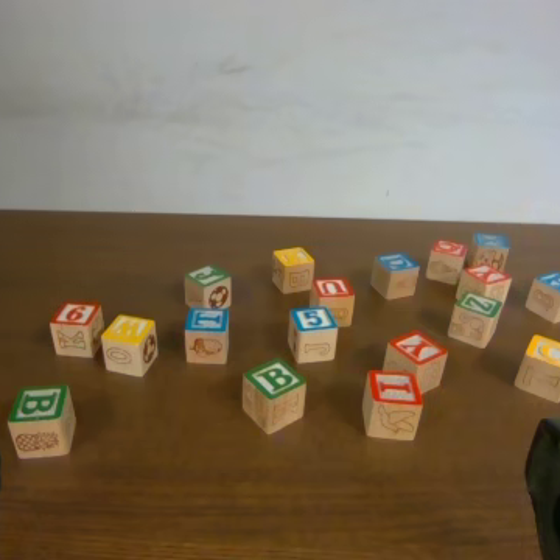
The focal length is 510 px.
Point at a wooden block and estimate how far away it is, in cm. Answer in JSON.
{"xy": [41, 419], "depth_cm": 28.9}
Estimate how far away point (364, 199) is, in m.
0.611
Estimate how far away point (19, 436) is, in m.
0.291
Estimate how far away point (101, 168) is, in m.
0.602
